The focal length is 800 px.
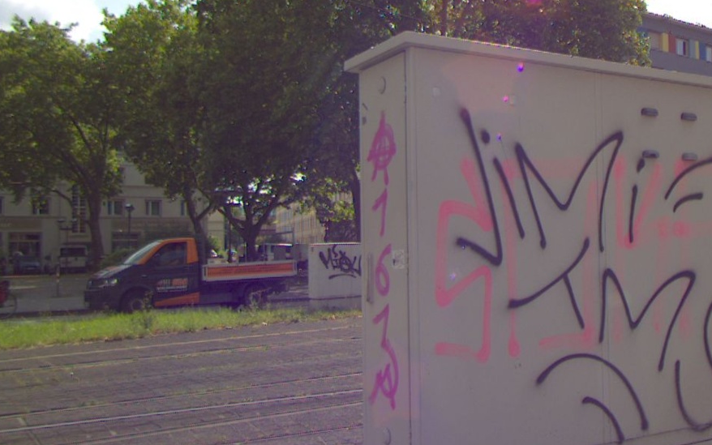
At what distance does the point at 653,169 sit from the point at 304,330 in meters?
9.54

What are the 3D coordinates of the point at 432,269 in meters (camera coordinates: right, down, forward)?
(0.31, 0.18, 3.21)

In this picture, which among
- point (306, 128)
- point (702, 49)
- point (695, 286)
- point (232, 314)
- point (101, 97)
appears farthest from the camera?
point (702, 49)

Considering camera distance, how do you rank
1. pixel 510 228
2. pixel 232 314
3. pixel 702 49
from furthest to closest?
pixel 702 49, pixel 232 314, pixel 510 228

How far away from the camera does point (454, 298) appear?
3260mm

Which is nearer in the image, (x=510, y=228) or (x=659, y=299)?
(x=510, y=228)

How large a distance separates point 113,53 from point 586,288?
54.5 m

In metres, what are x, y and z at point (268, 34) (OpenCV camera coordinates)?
(-3.57, -7.65, 34.59)

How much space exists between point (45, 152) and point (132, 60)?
26.7 feet

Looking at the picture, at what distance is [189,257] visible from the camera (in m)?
21.0

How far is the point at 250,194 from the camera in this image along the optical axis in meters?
60.2

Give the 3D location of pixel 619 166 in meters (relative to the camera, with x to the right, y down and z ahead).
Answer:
(1.25, -0.25, 3.65)

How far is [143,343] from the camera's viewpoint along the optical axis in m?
12.2

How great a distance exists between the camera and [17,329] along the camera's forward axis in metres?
13.2

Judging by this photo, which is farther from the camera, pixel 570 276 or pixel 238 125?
pixel 238 125

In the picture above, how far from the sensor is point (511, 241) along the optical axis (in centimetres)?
338

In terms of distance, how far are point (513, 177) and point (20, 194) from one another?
80.7 metres

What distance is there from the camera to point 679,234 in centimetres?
382

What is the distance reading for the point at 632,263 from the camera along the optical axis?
3682mm

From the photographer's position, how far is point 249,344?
11.3 meters

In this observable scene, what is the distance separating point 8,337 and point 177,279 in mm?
8040

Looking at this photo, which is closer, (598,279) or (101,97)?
(598,279)

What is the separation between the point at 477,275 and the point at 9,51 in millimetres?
55728
